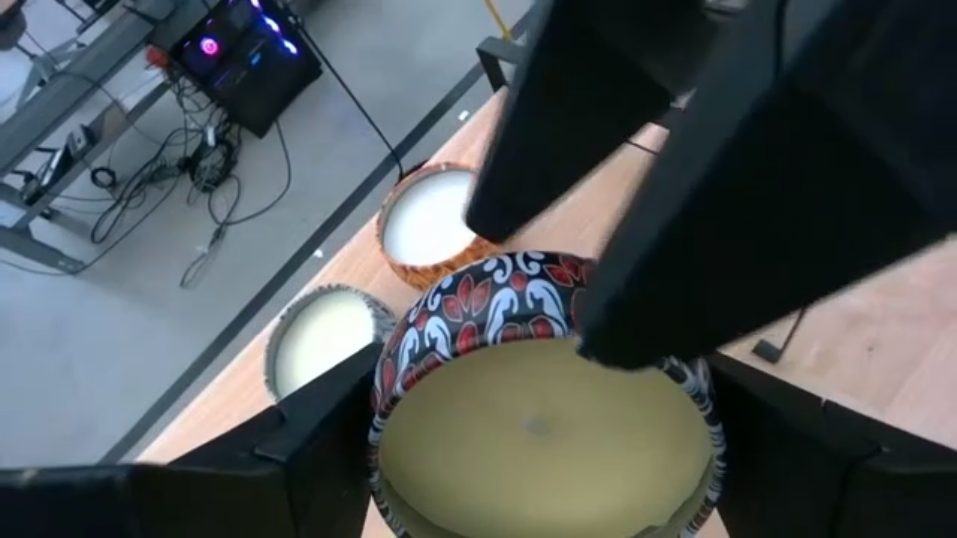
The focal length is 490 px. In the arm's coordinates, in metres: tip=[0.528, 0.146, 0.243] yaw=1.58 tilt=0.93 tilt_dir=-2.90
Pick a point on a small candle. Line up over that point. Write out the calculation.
Small candle: at (543, 446)
Spot straight below the gripper: (527, 358)
Gap right in the image ~ 0.004 m
Gap up in the image ~ -0.020 m
Image right, in the arm's axes = (cos(yaw), sin(yaw)) = (cos(1.58), sin(1.58)) = (-0.009, 1.000)
Image up, in the arm's axes = (-sin(yaw), cos(yaw)) = (-1.000, -0.009)
Move = gap right * image right + gap up * image up = 0.004 * (-0.009, 1.000) + (-0.020) * (-1.000, -0.009) = (0.020, 0.004) m
New position = tip + move = (0.528, 0.146) + (0.020, 0.004) = (0.548, 0.150) m
Distance to move = sqrt(0.020**2 + 0.004**2) = 0.02040 m
Already lined up (within 0.02 m)? 0.02040 >= 0.02, so no
